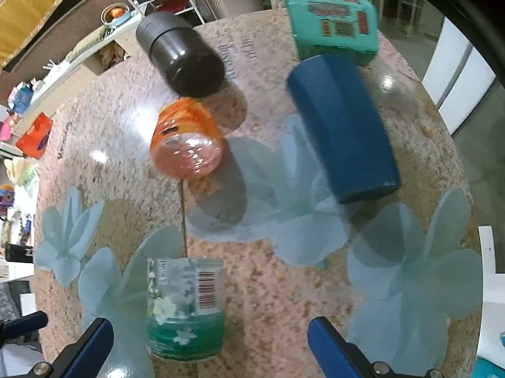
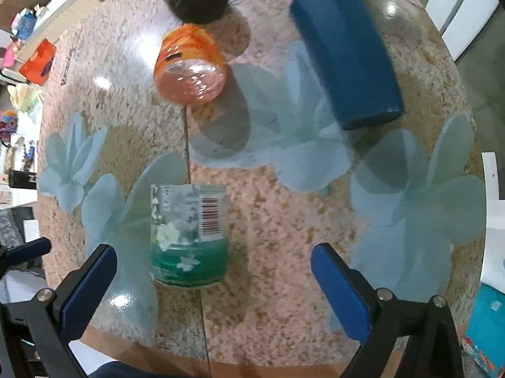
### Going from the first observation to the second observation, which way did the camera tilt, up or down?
Down.

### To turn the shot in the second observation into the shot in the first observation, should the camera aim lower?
No.

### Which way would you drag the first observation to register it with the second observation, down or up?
Up.

